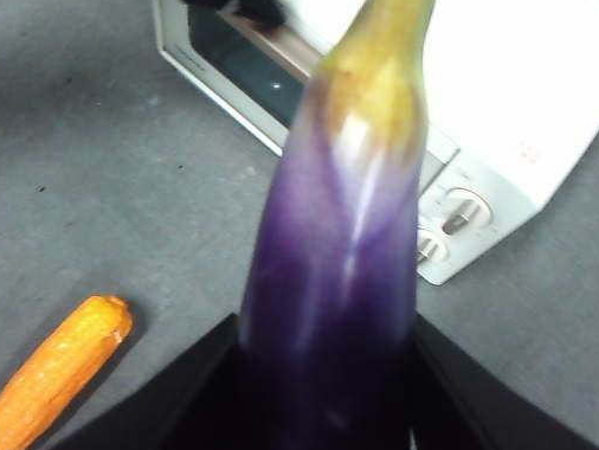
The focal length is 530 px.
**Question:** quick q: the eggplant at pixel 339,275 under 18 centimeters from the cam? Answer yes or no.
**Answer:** yes

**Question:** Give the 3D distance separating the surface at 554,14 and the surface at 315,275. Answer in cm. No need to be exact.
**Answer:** 42

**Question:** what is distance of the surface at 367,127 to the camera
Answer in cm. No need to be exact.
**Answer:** 8

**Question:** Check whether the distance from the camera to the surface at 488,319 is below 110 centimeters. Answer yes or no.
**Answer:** yes

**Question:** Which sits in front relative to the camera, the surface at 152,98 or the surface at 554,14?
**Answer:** surface at 554,14

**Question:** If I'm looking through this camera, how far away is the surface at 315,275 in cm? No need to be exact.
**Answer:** 8

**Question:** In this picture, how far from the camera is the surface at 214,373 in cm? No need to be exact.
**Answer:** 10

